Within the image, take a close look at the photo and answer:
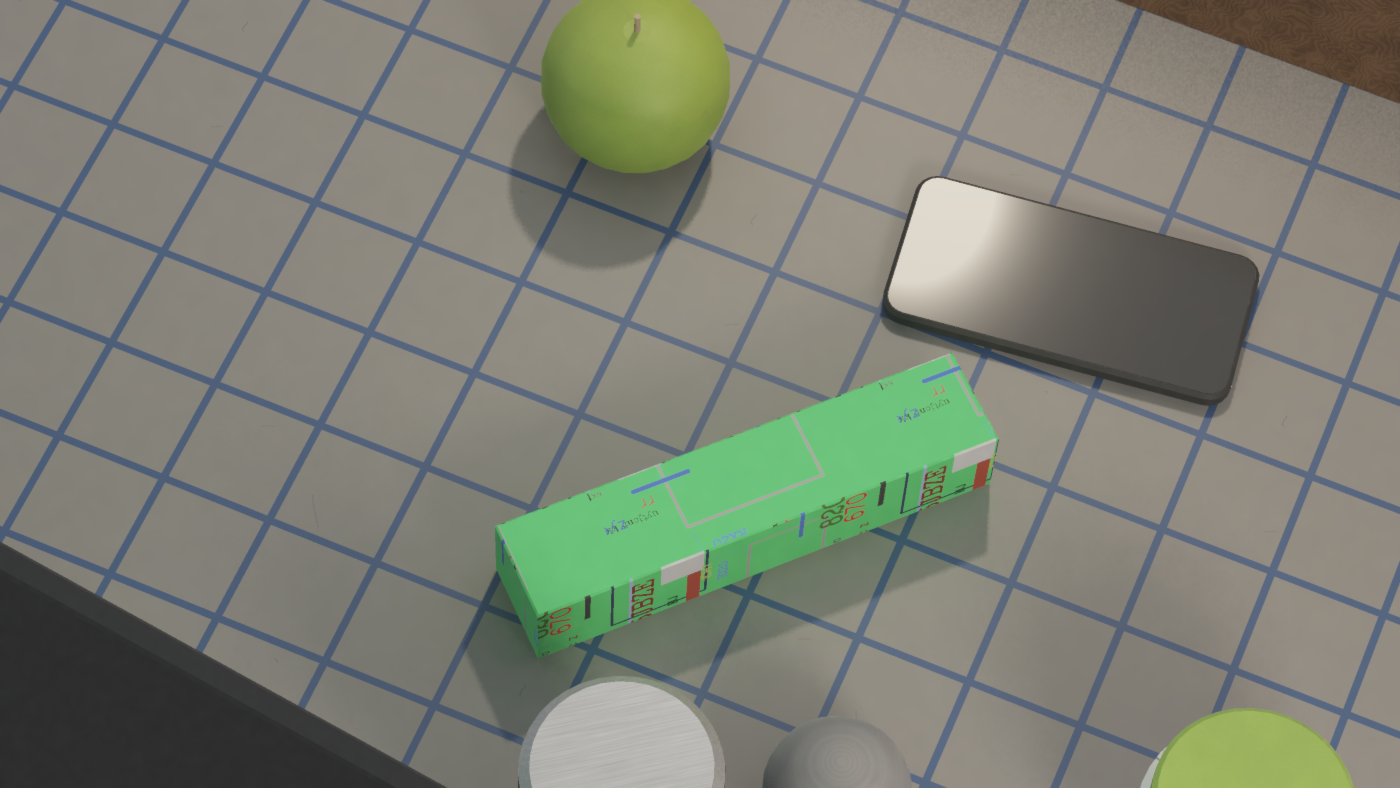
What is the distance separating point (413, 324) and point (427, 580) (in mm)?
116

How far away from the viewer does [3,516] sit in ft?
5.325

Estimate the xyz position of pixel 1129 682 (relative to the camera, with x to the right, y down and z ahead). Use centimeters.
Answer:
(16.8, 11.3, 160.4)

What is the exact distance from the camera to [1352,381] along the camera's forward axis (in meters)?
1.671

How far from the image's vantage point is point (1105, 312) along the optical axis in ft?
5.489

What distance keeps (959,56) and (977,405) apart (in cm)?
19.3

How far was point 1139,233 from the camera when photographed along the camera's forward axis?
169.1 centimetres

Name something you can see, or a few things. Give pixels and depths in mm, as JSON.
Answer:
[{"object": "box", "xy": [744, 504], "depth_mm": 1592}]

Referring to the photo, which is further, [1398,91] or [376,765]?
[1398,91]

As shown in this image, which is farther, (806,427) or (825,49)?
(825,49)

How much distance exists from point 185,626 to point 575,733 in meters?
0.210

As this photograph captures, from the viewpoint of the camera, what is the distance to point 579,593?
1572 mm

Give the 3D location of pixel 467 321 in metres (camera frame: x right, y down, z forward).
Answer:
(-0.095, -0.030, 1.671)

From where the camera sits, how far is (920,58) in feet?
5.705

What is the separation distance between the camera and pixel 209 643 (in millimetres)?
1600

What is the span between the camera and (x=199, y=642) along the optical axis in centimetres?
160.0

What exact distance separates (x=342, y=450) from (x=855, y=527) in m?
0.208

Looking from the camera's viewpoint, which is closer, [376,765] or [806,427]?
[376,765]
